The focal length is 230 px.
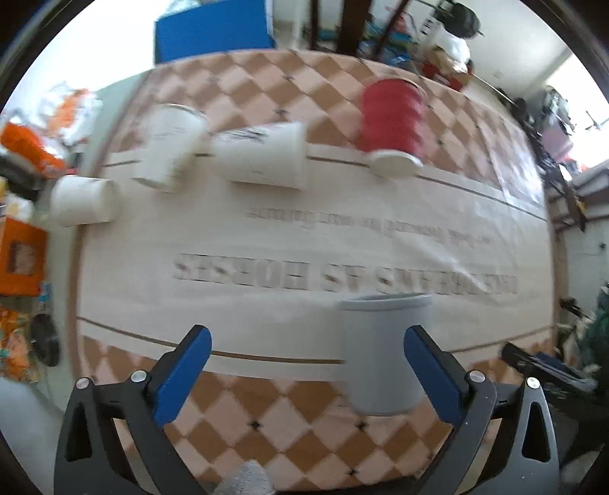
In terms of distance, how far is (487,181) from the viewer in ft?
0.959

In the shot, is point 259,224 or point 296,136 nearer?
point 296,136

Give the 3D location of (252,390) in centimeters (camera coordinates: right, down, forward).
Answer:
(-5.7, 14.3, 22.0)

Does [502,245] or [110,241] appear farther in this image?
[502,245]

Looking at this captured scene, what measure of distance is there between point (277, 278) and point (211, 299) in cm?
7.5

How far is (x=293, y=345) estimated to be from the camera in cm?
23.2

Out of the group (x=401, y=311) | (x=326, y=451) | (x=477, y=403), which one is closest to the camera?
(x=477, y=403)

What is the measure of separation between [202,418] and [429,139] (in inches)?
19.38

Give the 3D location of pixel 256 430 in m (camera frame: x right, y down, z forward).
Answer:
(-0.057, 0.197, 0.211)

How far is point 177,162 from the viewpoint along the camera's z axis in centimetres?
21.4

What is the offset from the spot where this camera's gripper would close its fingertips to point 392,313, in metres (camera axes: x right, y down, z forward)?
(0.067, 0.008, 0.039)

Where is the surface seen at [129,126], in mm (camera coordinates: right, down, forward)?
(-290, -216, 257)

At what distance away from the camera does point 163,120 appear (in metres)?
0.191

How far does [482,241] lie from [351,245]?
21.0 centimetres

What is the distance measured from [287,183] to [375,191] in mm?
112

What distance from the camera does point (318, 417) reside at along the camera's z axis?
220 mm

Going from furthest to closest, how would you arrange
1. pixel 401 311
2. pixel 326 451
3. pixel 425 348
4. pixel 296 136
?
1. pixel 326 451
2. pixel 296 136
3. pixel 401 311
4. pixel 425 348

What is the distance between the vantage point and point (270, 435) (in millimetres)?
212

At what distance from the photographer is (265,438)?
0.210 metres

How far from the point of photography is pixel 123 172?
0.245 meters

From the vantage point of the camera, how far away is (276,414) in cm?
21.7

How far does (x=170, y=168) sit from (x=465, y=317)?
0.402 m

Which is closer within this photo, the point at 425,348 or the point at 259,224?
the point at 425,348

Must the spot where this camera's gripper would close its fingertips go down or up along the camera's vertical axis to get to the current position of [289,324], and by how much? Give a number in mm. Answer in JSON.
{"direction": "down", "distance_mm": 34}

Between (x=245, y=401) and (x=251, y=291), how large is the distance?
0.409 feet

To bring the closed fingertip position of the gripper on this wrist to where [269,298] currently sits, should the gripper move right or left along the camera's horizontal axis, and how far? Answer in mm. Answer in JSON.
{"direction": "left", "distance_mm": 37}

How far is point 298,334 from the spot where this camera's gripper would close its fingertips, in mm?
113
